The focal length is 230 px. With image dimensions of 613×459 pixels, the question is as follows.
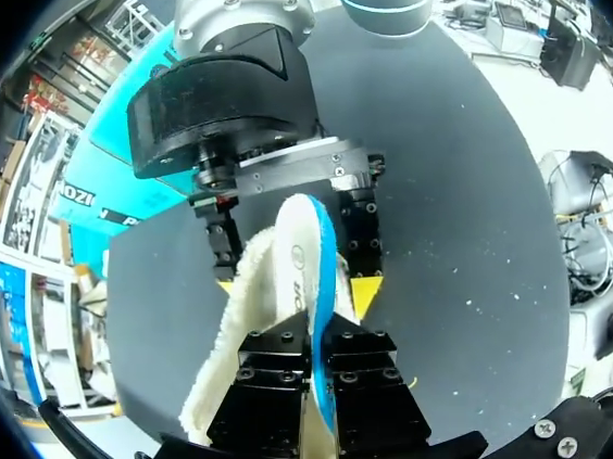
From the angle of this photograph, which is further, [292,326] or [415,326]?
[415,326]

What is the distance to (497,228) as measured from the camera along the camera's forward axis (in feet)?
0.437

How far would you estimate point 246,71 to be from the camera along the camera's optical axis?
6.2cm

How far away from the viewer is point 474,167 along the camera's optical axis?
0.151 m

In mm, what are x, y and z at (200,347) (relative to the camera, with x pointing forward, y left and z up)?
(192, 108, -119)

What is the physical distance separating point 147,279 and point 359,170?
289 millimetres

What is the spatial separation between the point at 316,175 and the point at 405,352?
134mm

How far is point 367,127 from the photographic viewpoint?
19.3cm

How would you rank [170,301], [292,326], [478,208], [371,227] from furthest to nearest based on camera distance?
1. [170,301]
2. [478,208]
3. [371,227]
4. [292,326]

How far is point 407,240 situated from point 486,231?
0.067 metres

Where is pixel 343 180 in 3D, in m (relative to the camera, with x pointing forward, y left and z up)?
(0.110, -0.018, 0.024)

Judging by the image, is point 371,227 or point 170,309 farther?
point 170,309

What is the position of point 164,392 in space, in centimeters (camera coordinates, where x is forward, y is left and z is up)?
(19.3, 18.3, -20.5)

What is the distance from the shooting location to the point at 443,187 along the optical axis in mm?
157

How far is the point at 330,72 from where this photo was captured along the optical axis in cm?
23.2

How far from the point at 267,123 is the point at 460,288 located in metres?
0.159

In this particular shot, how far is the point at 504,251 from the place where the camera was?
127mm

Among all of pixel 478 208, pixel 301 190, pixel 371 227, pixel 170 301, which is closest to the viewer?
pixel 371 227

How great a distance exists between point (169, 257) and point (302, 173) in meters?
0.213

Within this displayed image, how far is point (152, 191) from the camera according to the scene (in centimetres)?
22.6

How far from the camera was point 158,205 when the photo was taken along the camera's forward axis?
0.254 meters

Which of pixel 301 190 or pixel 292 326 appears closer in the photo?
pixel 292 326

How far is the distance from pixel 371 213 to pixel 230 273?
0.338 feet
